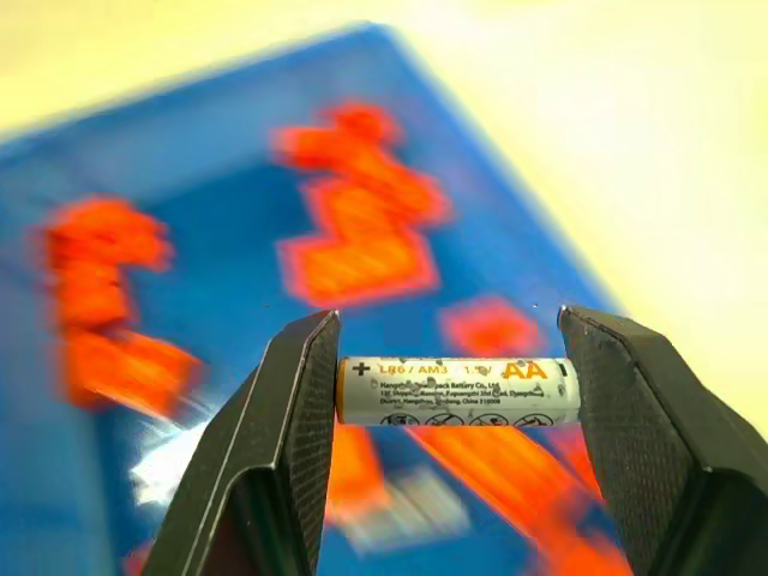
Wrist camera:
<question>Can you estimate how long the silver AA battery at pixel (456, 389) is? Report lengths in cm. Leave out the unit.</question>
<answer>4.6</answer>
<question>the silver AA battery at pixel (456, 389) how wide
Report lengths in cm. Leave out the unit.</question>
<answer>1.3</answer>
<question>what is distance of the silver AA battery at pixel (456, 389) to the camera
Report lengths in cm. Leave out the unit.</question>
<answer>9.2</answer>
